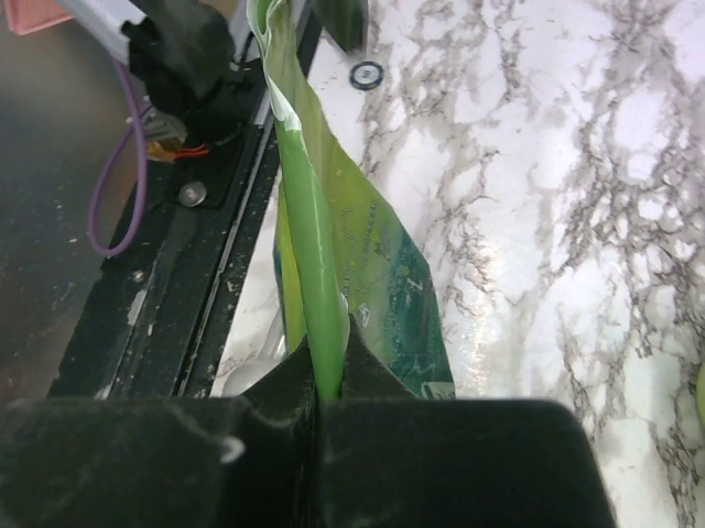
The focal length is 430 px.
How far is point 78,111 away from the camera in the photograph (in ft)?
1.750

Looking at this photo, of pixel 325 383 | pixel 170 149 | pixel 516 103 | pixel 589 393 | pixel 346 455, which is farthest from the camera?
pixel 170 149

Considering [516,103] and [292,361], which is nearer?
[292,361]

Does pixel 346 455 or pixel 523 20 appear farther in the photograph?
pixel 523 20

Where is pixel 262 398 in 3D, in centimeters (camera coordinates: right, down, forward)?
(-1.7, 2.4, 7.9)

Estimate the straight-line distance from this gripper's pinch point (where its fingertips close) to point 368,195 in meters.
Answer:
0.070

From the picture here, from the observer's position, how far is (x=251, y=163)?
0.472 m

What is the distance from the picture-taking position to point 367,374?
92mm

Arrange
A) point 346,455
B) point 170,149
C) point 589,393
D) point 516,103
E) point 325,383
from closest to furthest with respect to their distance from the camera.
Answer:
point 346,455, point 325,383, point 589,393, point 516,103, point 170,149

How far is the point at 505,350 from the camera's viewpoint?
362 millimetres

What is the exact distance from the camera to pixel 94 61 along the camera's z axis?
563 mm

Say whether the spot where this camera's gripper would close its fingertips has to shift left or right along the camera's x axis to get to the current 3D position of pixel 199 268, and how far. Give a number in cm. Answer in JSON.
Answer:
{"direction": "left", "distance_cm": 14.9}

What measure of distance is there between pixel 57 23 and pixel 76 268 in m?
0.397

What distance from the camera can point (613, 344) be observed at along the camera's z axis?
0.351 m

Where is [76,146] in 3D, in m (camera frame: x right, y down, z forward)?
(-0.334, -0.143, 0.512)

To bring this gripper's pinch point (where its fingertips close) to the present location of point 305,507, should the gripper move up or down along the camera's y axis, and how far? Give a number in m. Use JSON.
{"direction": "down", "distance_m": 0.018}

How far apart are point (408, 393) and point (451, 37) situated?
0.508 meters

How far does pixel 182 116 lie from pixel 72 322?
23.3 centimetres

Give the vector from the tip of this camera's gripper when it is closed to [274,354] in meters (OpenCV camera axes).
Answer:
(-0.066, 0.059, 0.237)

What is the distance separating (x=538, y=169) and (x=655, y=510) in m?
0.293

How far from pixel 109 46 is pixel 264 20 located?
33.8cm

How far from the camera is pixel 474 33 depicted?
488 millimetres

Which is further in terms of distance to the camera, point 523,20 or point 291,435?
point 523,20

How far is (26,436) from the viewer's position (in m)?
0.033

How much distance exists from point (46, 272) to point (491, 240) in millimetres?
458

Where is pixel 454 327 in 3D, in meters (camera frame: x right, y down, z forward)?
(0.086, 0.053, 0.375)

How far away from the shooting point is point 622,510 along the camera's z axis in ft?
1.017
